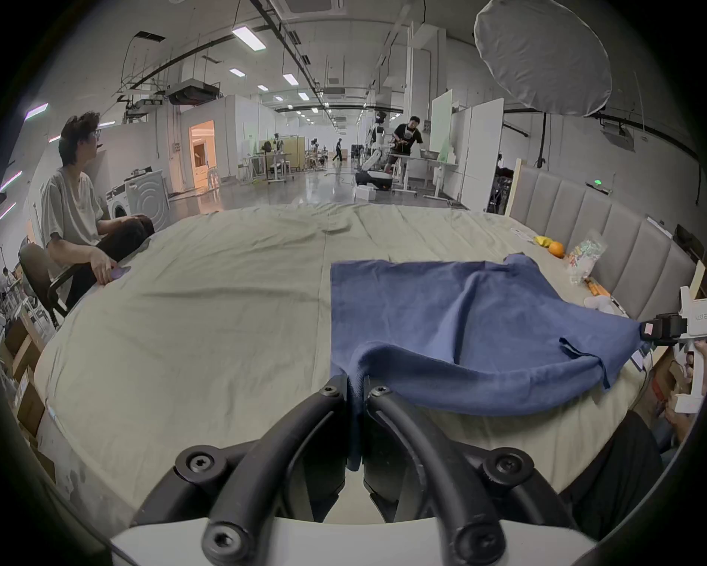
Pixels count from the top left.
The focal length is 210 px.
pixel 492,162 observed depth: 213.2 cm.
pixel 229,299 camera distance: 36.9 cm.
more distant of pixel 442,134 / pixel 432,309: Pixel 442,134.
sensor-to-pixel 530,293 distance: 39.0 cm.
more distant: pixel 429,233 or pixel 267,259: Pixel 429,233.
